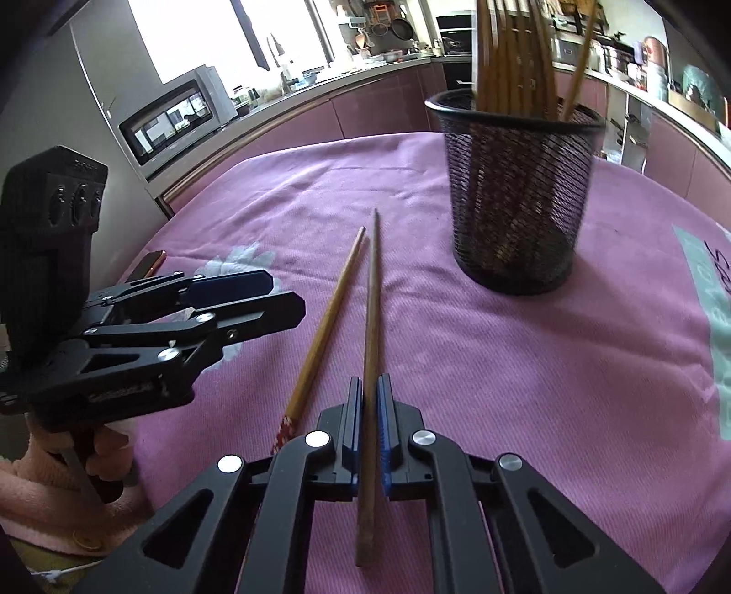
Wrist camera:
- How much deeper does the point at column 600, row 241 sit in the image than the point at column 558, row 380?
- 0.037 metres
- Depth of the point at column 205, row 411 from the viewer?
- 0.140 metres
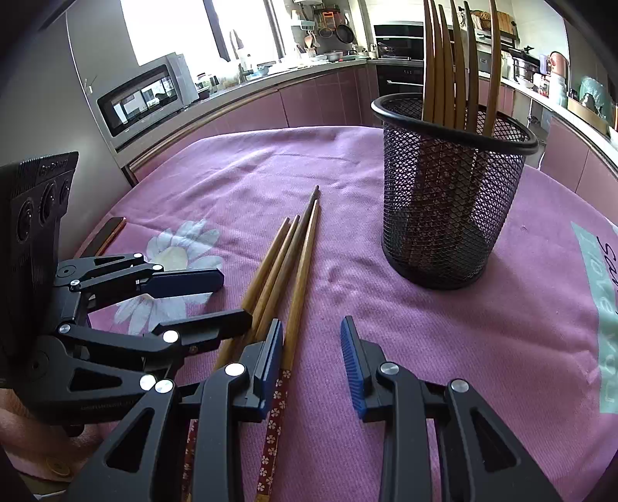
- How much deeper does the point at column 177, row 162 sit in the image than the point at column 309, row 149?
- 0.096 metres
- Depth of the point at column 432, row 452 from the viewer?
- 0.072 metres
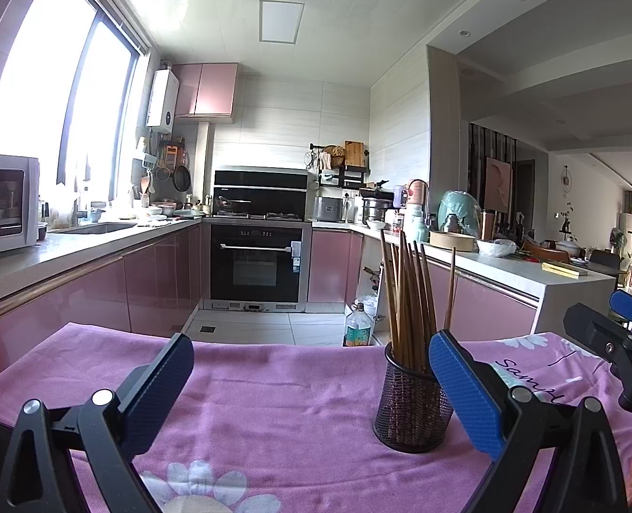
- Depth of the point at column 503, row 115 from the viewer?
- 2.662 metres
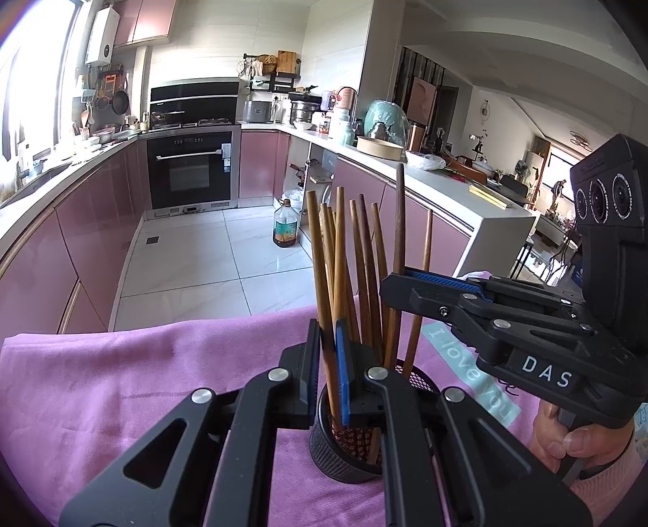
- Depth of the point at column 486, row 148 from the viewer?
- 3.589 metres
